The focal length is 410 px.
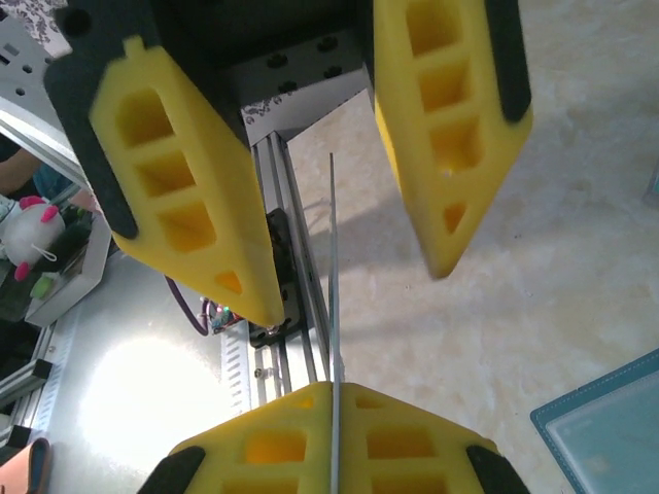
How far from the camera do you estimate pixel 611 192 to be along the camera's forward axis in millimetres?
329

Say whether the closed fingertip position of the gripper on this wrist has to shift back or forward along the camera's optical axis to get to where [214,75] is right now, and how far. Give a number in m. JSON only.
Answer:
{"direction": "forward", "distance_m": 0.019}

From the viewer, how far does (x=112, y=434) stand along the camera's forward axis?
0.501 metres

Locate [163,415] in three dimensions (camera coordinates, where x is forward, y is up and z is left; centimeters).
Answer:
(47.4, -19.3, 19.6)

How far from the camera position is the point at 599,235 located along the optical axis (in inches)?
12.44

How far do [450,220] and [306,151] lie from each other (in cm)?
55.5

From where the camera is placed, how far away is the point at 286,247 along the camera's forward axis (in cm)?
49.8

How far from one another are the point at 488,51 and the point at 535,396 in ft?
0.885

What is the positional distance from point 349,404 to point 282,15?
3.90 inches

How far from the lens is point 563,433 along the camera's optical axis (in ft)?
0.835

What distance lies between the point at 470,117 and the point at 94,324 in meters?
0.755

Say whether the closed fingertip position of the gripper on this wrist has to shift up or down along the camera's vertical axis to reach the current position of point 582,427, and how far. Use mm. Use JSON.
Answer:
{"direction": "down", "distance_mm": 75}

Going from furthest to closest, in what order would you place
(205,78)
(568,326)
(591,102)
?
(591,102) → (568,326) → (205,78)

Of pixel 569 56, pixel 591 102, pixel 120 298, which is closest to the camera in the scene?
pixel 591 102

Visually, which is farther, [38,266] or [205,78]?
[38,266]

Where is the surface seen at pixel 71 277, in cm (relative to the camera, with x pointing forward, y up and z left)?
(73.3, -4.8, 47.1)

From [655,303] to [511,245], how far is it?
110mm

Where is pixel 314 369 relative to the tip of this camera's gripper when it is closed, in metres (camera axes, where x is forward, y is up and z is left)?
(0.299, -0.080, 0.015)

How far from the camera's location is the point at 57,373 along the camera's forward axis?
2.175 ft

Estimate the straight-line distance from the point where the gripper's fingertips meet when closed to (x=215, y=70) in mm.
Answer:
96

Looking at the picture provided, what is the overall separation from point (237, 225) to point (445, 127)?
0.048 metres

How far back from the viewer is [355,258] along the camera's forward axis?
1.454ft

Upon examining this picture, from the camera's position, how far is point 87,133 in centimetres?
8.3

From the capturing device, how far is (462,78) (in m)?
0.083

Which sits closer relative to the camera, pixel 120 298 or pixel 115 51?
pixel 115 51

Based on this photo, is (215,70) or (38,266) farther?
(38,266)

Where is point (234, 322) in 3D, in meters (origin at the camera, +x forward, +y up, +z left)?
(0.482, -0.085, 0.114)
